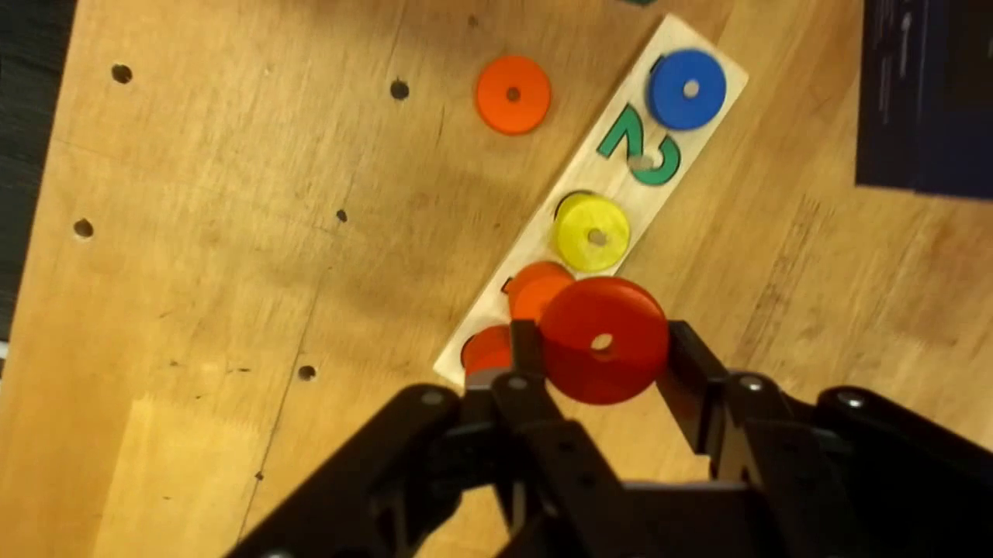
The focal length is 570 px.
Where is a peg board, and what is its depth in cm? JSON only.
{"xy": [586, 175], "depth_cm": 29.1}
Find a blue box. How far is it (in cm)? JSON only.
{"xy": [923, 100], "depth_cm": 26.0}
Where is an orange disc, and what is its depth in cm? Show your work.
Position in the image: (513, 112)
Opposite edges: (513, 56), (513, 135)
Size in the image = 135 - 56 = 79 px
Physical size: about 3.7 cm
Depth = focal length * physical size / size in the image = 570 * 3.7 / 79 = 26.7 cm
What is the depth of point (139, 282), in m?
0.298
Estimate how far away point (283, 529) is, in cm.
8.3
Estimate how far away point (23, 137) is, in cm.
101.0
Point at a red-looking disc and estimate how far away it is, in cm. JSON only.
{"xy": [605, 309], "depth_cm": 15.6}
